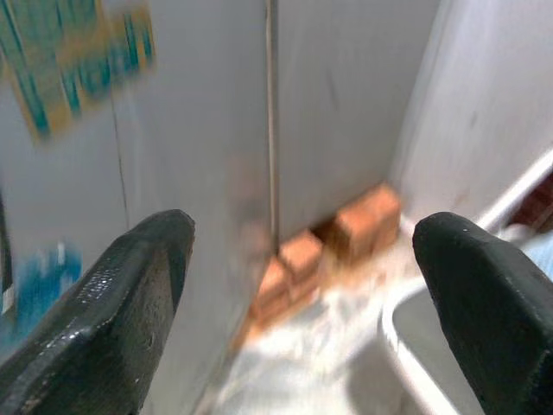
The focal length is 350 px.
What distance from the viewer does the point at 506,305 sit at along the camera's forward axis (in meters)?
0.064

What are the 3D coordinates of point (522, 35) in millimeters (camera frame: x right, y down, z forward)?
(454, -306, 632)

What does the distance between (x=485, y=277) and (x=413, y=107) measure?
879 millimetres

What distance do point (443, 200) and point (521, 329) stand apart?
938 mm

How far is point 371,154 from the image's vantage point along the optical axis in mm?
872

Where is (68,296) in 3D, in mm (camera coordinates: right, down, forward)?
(-37, 17, 62)

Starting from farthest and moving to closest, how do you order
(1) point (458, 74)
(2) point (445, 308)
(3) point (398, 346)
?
(1) point (458, 74)
(3) point (398, 346)
(2) point (445, 308)

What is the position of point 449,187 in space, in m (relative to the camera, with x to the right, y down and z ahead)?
(0.445, -0.039, 0.879)

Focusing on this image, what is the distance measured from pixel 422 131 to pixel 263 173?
46.5cm

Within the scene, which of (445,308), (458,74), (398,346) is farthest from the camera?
(458,74)

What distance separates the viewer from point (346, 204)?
3.113 ft

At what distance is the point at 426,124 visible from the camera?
862 millimetres

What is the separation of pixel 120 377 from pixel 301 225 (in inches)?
32.16

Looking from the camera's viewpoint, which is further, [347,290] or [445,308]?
[347,290]

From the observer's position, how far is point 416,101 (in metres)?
0.847

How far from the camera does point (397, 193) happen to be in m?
1.036

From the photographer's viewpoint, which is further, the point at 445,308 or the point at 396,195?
the point at 396,195

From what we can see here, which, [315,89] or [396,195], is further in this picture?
[396,195]

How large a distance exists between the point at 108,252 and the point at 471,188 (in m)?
0.919

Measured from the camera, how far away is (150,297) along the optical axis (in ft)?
0.233

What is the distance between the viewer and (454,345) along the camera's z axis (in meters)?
0.083

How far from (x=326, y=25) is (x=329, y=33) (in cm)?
1.7

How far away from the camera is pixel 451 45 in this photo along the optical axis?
2.433 ft
